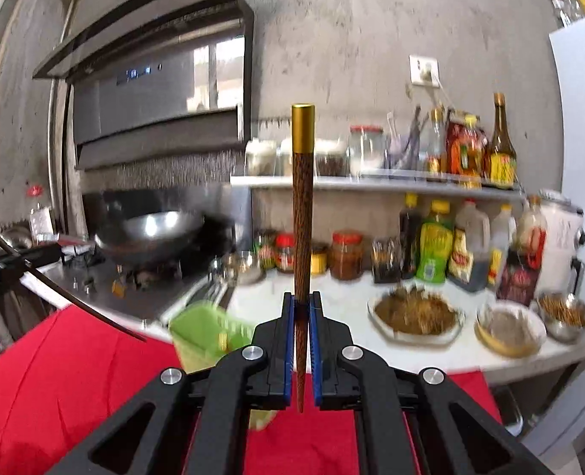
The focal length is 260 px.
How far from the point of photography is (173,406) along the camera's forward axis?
0.175 ft

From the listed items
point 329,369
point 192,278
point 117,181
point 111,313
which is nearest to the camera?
point 329,369

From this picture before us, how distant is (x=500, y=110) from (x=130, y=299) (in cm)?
112.1

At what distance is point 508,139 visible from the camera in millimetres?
485

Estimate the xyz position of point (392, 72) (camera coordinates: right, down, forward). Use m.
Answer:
(0.282, -0.473, 0.604)

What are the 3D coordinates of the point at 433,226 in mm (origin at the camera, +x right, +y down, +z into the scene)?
(390, -30, 655)

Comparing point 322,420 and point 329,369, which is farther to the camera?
point 322,420

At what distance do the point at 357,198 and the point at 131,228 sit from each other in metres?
0.758

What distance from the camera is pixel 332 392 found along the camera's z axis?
0.065 m

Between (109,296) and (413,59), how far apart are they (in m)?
1.105

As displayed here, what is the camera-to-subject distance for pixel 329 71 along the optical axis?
2.114 ft

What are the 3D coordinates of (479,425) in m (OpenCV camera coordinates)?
(0.047, 0.048, 0.040)

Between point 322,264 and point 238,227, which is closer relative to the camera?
point 322,264

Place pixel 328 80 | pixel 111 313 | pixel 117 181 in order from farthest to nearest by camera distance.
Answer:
pixel 117 181, pixel 328 80, pixel 111 313

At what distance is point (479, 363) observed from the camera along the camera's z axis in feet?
1.189

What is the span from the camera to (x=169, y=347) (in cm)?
44.8

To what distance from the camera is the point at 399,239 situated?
2.291ft

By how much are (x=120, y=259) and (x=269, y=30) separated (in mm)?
796

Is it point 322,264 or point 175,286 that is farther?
point 322,264

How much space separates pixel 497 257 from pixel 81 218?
175.3cm

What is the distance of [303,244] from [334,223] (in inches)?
27.43

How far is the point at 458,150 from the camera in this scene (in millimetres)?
563

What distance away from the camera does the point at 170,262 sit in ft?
2.271
